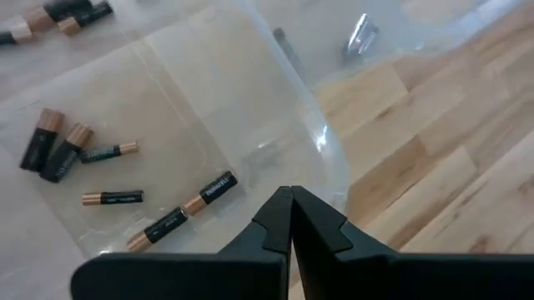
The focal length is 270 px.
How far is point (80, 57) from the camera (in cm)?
22.5
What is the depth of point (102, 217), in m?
0.22
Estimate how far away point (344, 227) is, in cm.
6.9
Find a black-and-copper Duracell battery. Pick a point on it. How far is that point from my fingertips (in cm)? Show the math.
Where the fingertips would meet: at (293, 199), depth ≈ 11.0 cm
Black-and-copper Duracell battery: at (51, 121), depth ≈ 21.4 cm
Ahead = object depth - fingertip depth = 21.4 - 11.0 = 10.4 cm
Right of the fingertips ≈ -18.5 cm
Down from the fingertips ≈ -4.4 cm
Straight-line distance = sqrt(ahead^2 + right^2 + down^2) = sqrt(10.4^2 + (-18.5)^2 + (-4.4)^2) = 21.7 cm
